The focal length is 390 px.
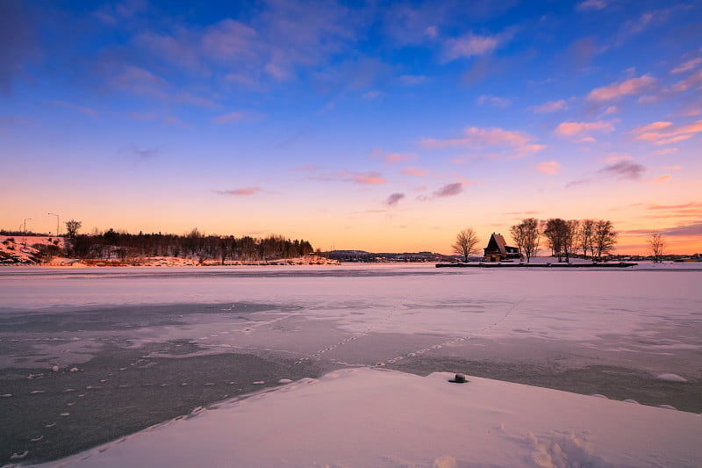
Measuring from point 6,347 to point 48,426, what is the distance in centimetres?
474

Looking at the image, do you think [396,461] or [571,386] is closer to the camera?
[396,461]

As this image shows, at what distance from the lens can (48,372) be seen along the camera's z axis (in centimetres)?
533

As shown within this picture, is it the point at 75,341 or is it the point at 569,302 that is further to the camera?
the point at 569,302

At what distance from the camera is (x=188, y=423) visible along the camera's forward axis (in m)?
3.37

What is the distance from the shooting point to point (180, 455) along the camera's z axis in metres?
2.73

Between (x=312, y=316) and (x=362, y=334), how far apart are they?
2733mm

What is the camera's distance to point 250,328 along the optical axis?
855 cm

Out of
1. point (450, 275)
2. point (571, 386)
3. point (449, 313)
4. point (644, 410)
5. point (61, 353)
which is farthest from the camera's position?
point (450, 275)

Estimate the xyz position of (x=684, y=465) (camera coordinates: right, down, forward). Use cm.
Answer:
(209, 145, 245)

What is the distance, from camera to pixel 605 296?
14742 mm

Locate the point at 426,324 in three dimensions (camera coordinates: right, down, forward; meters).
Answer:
(1.71, 2.06, 8.89)

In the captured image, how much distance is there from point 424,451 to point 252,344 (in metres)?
4.88

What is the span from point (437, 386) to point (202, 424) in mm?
2362

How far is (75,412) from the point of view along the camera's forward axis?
3885 millimetres

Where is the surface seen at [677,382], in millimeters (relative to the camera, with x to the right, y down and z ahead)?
(3883, 1762, 4637)

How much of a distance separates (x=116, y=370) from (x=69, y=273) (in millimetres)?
44134

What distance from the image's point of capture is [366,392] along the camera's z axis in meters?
4.07

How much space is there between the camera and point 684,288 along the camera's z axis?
1759 cm

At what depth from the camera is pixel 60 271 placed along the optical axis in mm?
45969

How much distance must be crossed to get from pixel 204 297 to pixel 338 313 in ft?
23.7

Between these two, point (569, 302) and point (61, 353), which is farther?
point (569, 302)

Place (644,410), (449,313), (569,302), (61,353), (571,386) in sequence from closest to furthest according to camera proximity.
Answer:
(644,410) < (571,386) < (61,353) < (449,313) < (569,302)
